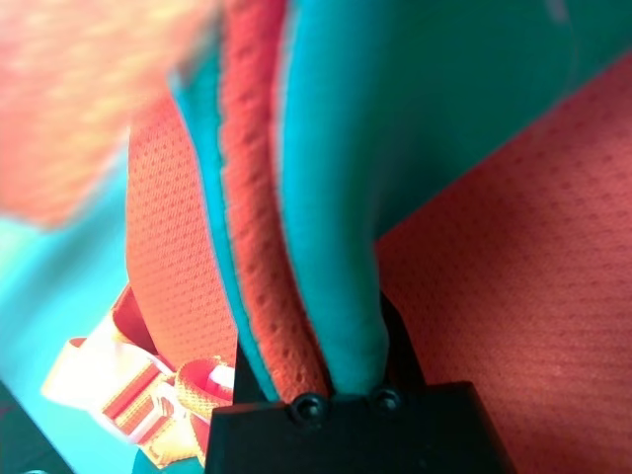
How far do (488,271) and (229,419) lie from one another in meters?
0.083

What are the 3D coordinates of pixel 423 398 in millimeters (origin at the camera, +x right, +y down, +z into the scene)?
(20, 29, 70)

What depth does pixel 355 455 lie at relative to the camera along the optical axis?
0.207ft

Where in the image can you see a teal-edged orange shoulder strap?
[272, 247]

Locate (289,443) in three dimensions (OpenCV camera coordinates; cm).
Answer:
(-0.3, 3.5, 6.5)

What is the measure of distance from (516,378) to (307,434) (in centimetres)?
7.5

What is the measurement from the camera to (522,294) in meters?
0.111

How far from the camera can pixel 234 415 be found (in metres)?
0.069

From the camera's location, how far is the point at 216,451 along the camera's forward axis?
65mm

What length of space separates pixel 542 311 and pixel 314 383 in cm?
7.3

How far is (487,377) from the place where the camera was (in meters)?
0.113

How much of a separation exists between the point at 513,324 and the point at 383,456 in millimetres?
68

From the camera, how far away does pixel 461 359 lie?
11.6 cm

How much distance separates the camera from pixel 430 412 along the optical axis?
6.8cm

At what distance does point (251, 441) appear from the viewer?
0.065 metres
